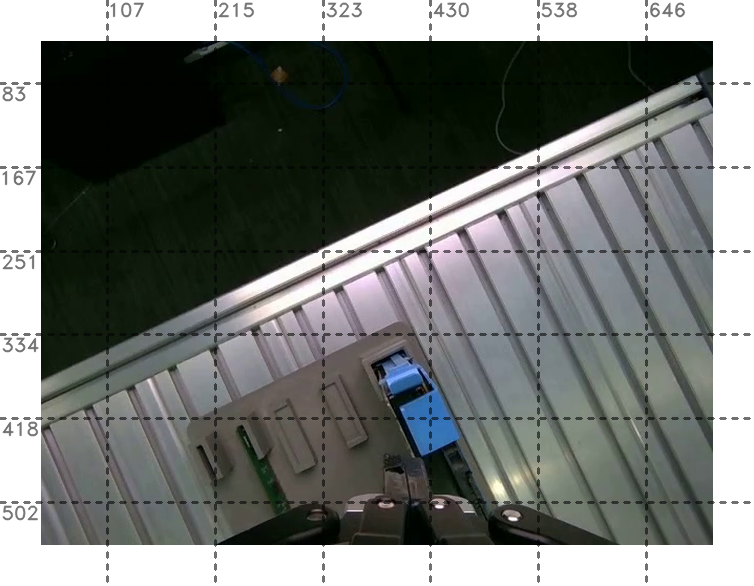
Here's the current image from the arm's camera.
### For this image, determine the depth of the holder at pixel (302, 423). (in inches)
13.6in.

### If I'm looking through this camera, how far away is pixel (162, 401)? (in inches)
13.9in.

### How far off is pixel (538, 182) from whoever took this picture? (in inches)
14.6in.

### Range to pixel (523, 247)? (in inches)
14.5in.

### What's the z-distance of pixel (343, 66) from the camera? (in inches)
47.9in.

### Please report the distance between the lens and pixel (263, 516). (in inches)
13.5in.

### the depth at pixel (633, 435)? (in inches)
14.2in.

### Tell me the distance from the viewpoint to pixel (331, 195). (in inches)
46.9in.

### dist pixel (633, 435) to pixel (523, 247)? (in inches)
7.5in.

